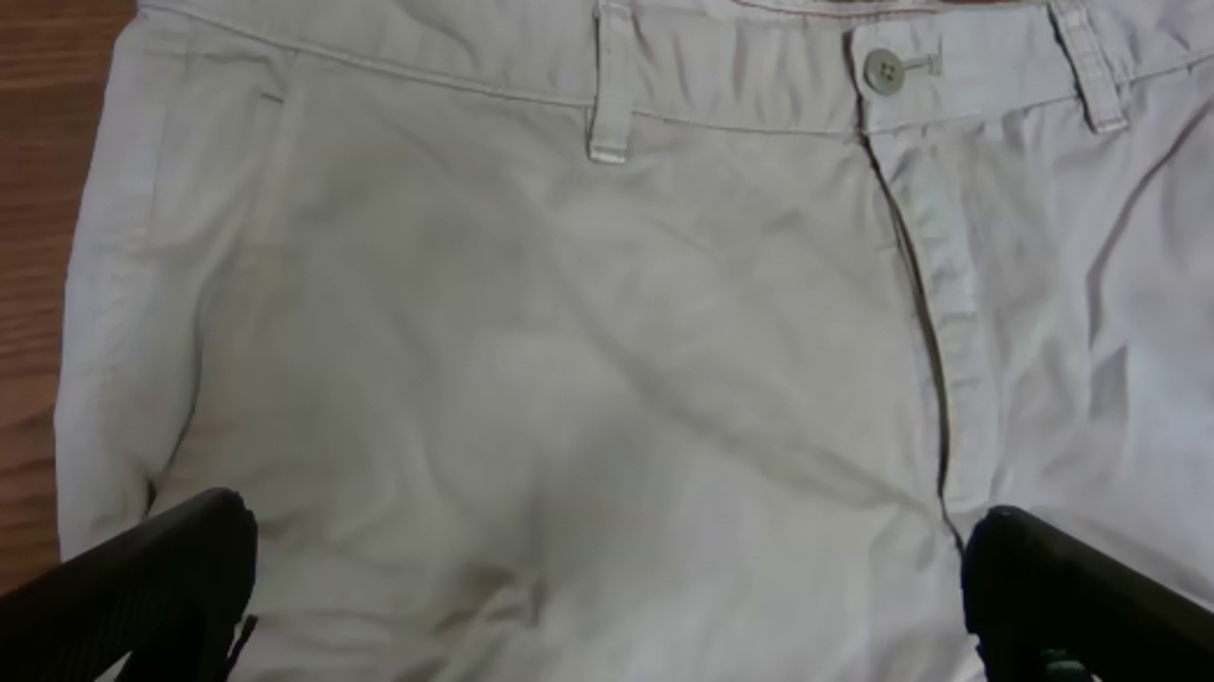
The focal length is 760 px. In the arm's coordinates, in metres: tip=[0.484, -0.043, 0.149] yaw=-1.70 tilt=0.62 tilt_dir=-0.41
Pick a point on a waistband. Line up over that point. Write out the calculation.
Waistband: pixel (460, 12)
Going straight down, the gripper lands at: (521, 436)
Offset right in the picture ~ -0.024 m
Offset up in the picture ~ 0.140 m
Picture right, in the arm's axes = (cos(yaw), sin(yaw)) = (cos(-1.70), sin(-1.70)) = (-0.129, -0.992)
Picture up, in the arm's axes = (-sin(yaw), cos(yaw)) = (0.992, -0.129)
Move = offset right * picture right + offset up * picture up = -0.024 * (-0.129, -0.992) + 0.140 * (0.992, -0.129) = (0.142, 0.006) m
Target = tip + move = (0.484, -0.043) + (0.142, 0.006) = (0.626, -0.037) m
Distance to move = sqrt(0.142**2 + 0.006**2) = 0.142 m
Already lined up (within 0.02 m)? 0.142 >= 0.02, so no
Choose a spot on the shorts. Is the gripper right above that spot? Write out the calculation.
Shorts: pixel (620, 318)
Going straight down, the gripper lands at: (521, 436)
Offset right in the picture ~ 0.031 m
Offset up in the picture ~ 0.037 m
Picture right, in the arm's axes = (cos(yaw), sin(yaw)) = (cos(-1.70), sin(-1.70)) = (-0.129, -0.992)
Picture up, in the arm's axes = (-sin(yaw), cos(yaw)) = (0.992, -0.129)
Move = offset right * picture right + offset up * picture up = 0.031 * (-0.129, -0.992) + 0.037 * (0.992, -0.129) = (0.033, -0.036) m
Target = tip + move = (0.484, -0.043) + (0.033, -0.036) = (0.517, -0.079) m
Distance to move = sqrt(0.033**2 + (-0.036)**2) = 0.049 m
Lined up (within 0.02 m)? 0.049 >= 0.02, so no
